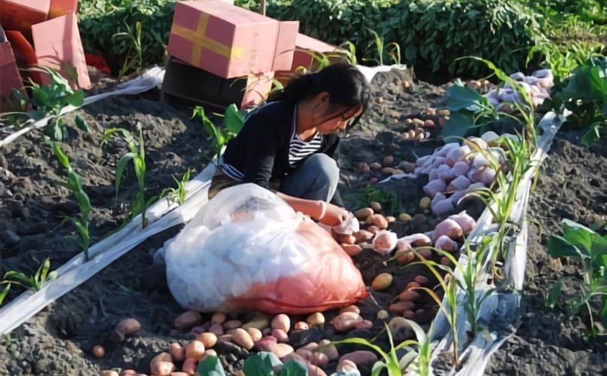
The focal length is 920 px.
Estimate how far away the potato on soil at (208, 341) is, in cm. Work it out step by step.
Opposite edges: (202, 332), (214, 345)
Real size: about 4.2 cm
Size in the image = sqrt((214 - 202)^2 + (345 - 332)^2) = 18 px
Distance = focal length * real size / size in the image = 920 * 4.2 / 18 = 214.7 cm
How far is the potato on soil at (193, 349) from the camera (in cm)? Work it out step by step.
Opposite edges: (184, 350), (205, 350)
Real size: about 4.9 cm
Size in the image = 205 - 184 = 21 px
Distance = focal length * real size / size in the image = 920 * 4.9 / 21 = 214.7 cm
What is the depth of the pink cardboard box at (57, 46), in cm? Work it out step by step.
Opposite edges: (68, 13), (83, 88)
Real size: about 32.7 cm
Size in the image = sqrt((83 - 68)^2 + (88 - 13)^2) = 76 px
Distance = focal length * real size / size in the image = 920 * 32.7 / 76 = 395.8 cm
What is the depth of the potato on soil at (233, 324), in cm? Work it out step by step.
Opposite edges: (224, 327), (241, 322)
Real size: about 4.7 cm
Size in the image = sqrt((241 - 224)^2 + (327 - 322)^2) = 18 px
Distance = focal length * real size / size in the image = 920 * 4.7 / 18 = 240.2 cm
